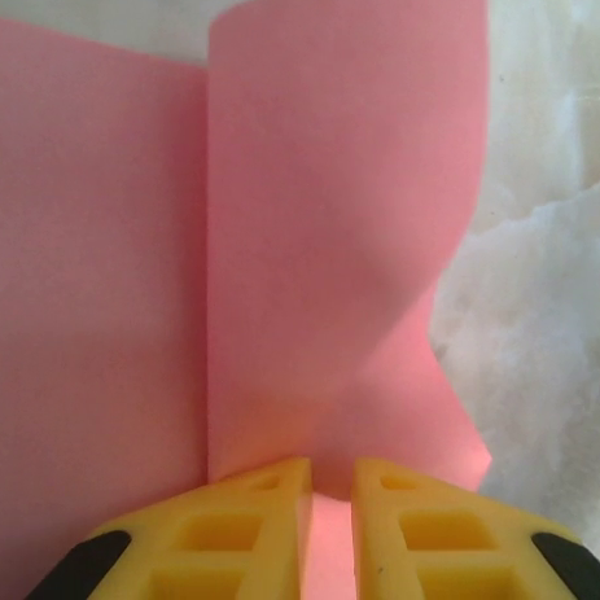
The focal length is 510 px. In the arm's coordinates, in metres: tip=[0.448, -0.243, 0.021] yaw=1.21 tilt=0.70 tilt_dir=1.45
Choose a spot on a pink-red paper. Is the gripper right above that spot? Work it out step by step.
Pink-red paper: pixel (77, 156)
Where the gripper would land: (328, 477)
Gap right in the picture ≈ -0.035 m
Gap up in the picture ≈ 0.058 m
Picture right, in the arm's axes = (cos(yaw), sin(yaw)) = (cos(1.21), sin(1.21)) = (0.353, 0.936)
Picture up, in the arm's axes = (-sin(yaw), cos(yaw)) = (-0.936, 0.353)
Move = gap right × picture right + gap up × picture up = -0.035 × (0.353, 0.936) + 0.058 × (-0.936, 0.353) = (-0.067, -0.012) m
Goal = tip + move = (0.448, -0.243) + (-0.067, -0.012) = (0.381, -0.255) m
Length of the move = √((-0.067)² + (-0.012)²) = 0.068 m
Lined up (within 0.02 m)? 0.068 ≥ 0.02, so no
